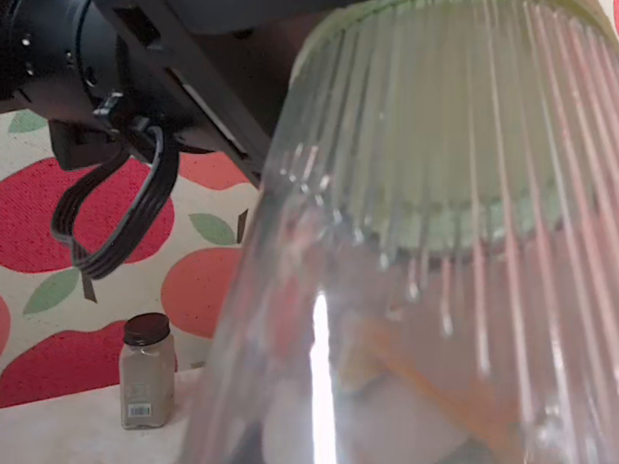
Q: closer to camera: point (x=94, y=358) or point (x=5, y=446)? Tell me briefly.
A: From the camera's viewpoint, the closer of point (x=94, y=358) and point (x=5, y=446) is point (x=5, y=446).
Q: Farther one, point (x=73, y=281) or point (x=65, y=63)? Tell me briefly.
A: Between point (x=73, y=281) and point (x=65, y=63), the greater distance from the camera belongs to point (x=73, y=281).
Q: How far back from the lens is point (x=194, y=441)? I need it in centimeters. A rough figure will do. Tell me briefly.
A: The distance between the lens and point (x=194, y=441) is 8 centimetres.
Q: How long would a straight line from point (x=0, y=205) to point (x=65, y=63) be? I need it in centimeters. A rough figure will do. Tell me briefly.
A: The distance of point (x=0, y=205) from point (x=65, y=63) is about 61 centimetres.
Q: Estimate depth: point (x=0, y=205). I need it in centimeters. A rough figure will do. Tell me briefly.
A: From where the picture was taken, point (x=0, y=205) is about 74 centimetres away.
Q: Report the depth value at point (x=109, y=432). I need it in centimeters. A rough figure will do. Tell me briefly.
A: The depth of point (x=109, y=432) is 72 centimetres.
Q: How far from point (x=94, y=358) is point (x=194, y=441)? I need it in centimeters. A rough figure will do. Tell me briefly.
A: Point (x=94, y=358) lies at a distance from point (x=194, y=441) of about 79 centimetres.
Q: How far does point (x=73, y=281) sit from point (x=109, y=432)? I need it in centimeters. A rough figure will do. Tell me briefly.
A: The straight-line distance between point (x=109, y=432) and point (x=73, y=281) is 18 centimetres.
